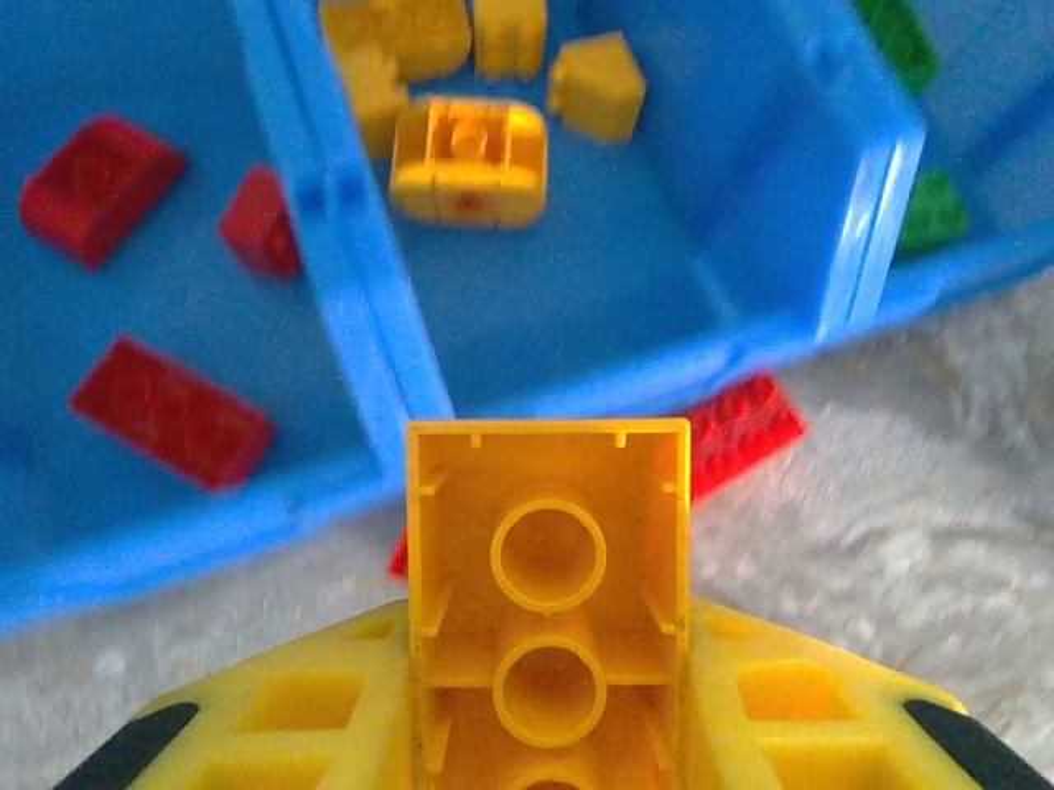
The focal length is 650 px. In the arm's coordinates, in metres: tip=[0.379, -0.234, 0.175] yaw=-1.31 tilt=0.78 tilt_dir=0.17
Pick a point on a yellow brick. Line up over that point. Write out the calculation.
Yellow brick: pixel (547, 576)
Where the gripper would land: (544, 638)
Gap right in the picture: about 0.000 m
Gap up in the picture: about 0.007 m
Picture right, in the arm's axes = (cos(yaw), sin(yaw)) = (cos(-1.31), sin(-1.31)) = (0.258, -0.966)
Picture up, in the arm's axes = (-sin(yaw), cos(yaw)) = (0.966, 0.258)
Move = gap right * picture right + gap up * picture up = 0.000 * (0.258, -0.966) + 0.007 * (0.966, 0.258) = (0.007, 0.002) m
Goal = tip + move = (0.379, -0.234) + (0.007, 0.002) = (0.386, -0.232) m
Distance to move = sqrt(0.007^2 + 0.002^2) = 0.007 m
Lined up before the move (within 0.02 m)? 0.007 < 0.02, so yes
